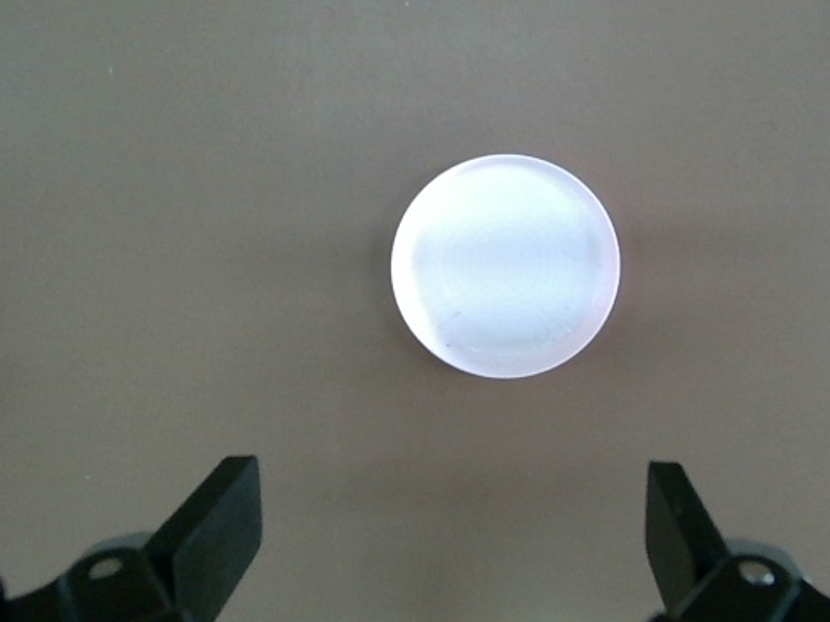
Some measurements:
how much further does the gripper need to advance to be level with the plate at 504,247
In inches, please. 15.0 inches.
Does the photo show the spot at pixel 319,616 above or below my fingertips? Below.
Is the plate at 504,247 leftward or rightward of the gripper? Right.
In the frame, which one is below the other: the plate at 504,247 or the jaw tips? The jaw tips.
